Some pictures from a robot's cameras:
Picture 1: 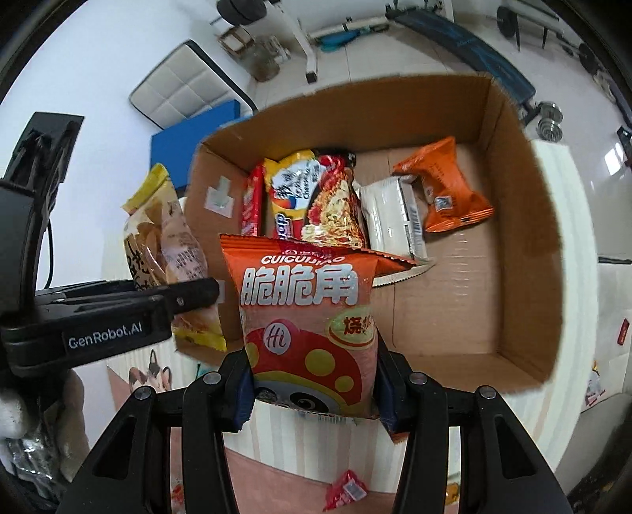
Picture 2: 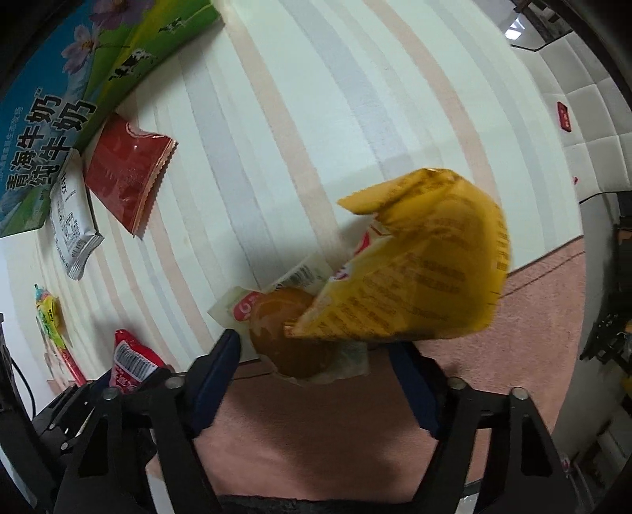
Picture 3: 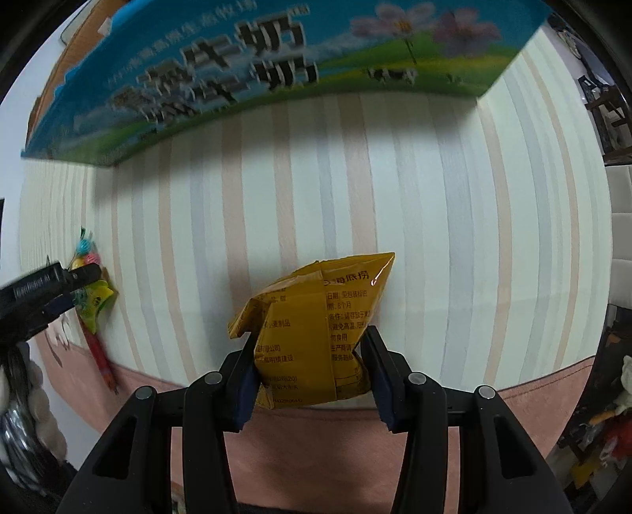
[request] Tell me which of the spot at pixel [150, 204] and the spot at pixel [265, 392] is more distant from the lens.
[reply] spot at pixel [150, 204]
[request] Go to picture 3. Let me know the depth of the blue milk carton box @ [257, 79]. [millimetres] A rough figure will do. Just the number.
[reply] 105
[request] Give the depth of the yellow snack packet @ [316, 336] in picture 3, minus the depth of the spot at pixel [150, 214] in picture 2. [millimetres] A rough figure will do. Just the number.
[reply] -50
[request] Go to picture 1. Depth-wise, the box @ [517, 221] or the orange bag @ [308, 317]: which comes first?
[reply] orange bag
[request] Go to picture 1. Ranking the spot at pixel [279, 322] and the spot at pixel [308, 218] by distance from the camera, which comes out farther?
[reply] spot at pixel [308, 218]
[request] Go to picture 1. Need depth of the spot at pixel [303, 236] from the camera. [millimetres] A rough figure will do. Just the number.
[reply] 250
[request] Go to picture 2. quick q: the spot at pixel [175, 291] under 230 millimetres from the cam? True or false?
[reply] true
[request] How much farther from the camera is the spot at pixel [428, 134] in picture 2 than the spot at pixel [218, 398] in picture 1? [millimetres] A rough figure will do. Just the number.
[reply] 38
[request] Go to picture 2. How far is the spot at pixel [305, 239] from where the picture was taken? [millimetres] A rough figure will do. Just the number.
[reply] 128
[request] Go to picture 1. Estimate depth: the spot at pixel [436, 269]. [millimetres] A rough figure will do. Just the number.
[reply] 222
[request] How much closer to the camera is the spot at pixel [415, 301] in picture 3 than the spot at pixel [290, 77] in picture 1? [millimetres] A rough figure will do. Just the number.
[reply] 1132
